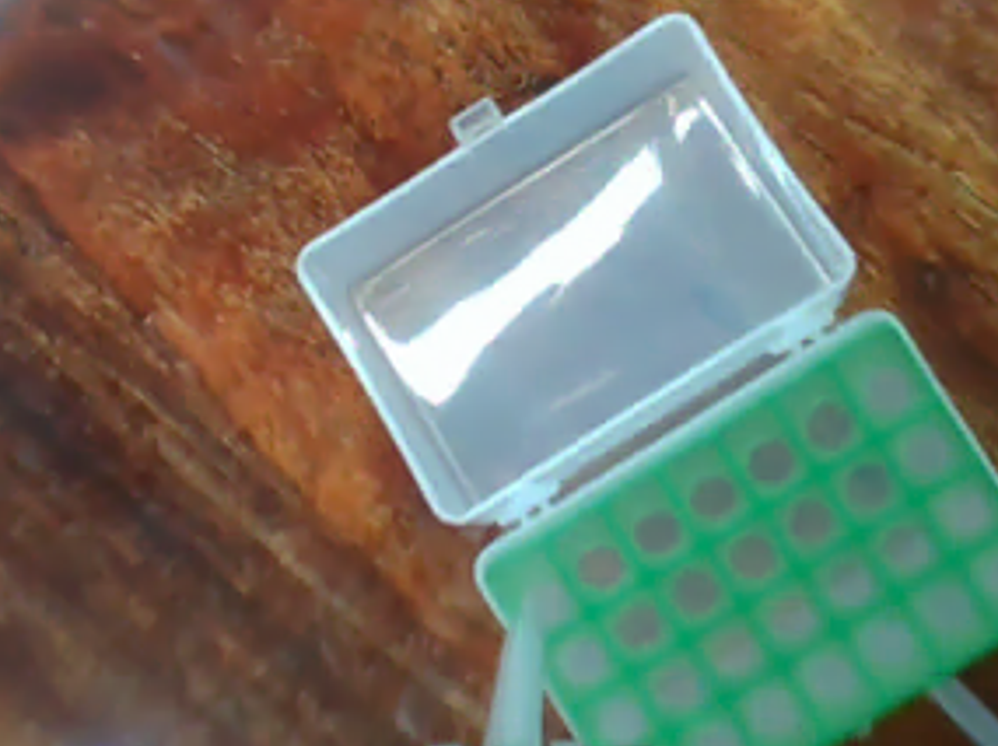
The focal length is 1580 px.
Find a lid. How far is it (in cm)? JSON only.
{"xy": [611, 253], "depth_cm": 52.7}
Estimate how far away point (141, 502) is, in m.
0.547
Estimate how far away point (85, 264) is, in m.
0.544
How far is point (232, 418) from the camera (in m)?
0.543
